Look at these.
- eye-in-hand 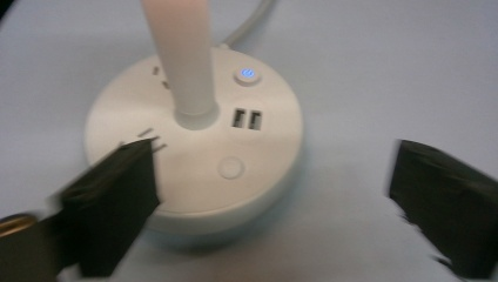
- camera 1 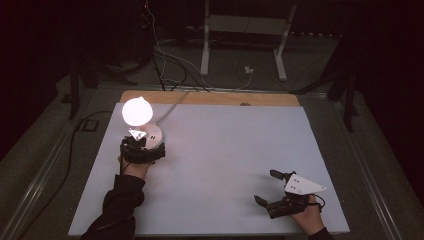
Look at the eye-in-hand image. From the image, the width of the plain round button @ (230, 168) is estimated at 12 mm.
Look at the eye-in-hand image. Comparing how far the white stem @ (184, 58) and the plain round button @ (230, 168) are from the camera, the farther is the plain round button.
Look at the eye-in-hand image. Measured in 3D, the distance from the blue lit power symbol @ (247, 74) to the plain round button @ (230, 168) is 63 mm.
